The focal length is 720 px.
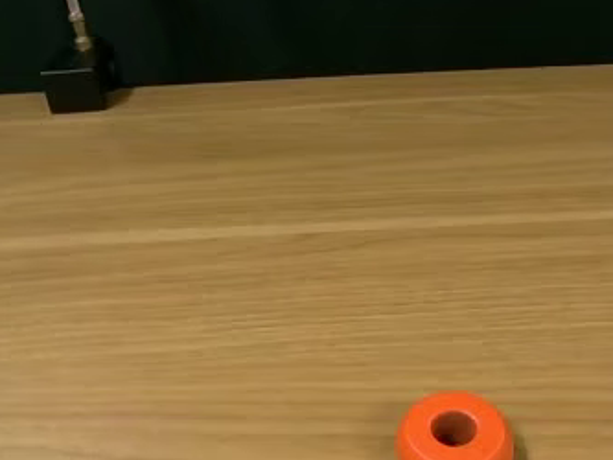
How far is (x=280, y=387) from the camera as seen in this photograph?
314 millimetres

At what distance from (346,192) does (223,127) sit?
140 mm

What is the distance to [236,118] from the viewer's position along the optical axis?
55.8 cm

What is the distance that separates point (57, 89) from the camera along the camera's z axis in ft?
1.929

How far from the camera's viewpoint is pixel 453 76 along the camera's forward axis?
596 millimetres

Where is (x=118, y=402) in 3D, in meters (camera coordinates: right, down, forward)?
(-0.082, 0.076, 0.316)

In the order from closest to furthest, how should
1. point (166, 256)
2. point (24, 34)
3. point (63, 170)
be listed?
point (166, 256), point (63, 170), point (24, 34)

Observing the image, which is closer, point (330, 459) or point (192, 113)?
point (330, 459)

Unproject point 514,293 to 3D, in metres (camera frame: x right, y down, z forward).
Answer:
(0.105, 0.032, 0.353)

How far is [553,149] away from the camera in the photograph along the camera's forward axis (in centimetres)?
47.6

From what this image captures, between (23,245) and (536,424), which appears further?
(23,245)

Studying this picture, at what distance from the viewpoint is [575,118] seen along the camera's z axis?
51.2 centimetres

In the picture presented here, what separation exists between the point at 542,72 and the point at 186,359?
40.2 centimetres

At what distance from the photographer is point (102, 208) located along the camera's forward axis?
1.508 feet

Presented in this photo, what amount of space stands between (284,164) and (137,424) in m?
0.232

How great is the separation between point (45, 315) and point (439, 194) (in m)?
0.235

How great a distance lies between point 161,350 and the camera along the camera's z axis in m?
0.342

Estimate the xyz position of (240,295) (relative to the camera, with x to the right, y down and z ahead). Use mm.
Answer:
(-34, 34, 372)

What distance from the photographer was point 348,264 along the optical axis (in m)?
0.387

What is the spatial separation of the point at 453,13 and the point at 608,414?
48.9 cm

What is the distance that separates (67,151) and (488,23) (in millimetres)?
402

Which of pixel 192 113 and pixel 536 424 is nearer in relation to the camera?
pixel 536 424

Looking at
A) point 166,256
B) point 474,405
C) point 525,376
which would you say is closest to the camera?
point 474,405
